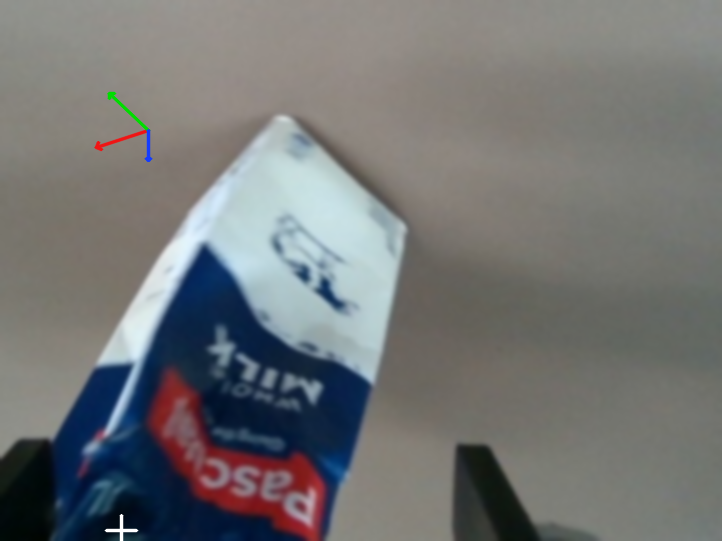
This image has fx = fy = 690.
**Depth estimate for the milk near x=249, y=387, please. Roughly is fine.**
0.16 m

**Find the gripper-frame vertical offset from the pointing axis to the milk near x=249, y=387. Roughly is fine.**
up 0.02 m

